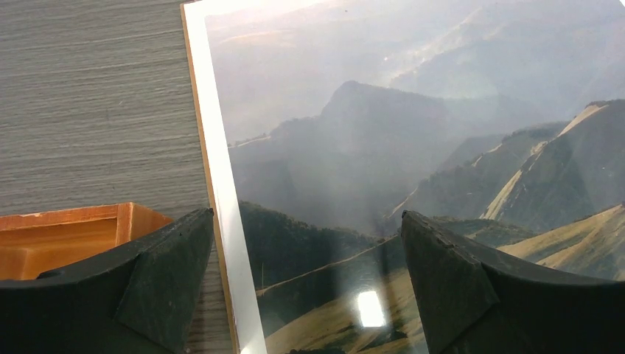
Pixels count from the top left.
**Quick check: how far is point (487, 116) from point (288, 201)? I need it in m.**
About 0.131 meters.

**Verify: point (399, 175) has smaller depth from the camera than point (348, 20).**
Yes.

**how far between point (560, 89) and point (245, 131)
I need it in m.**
About 0.197 meters.

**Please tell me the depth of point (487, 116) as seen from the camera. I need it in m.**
About 0.192 meters.

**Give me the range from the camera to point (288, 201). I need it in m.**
About 0.182 meters.

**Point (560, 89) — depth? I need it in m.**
About 0.196 meters.

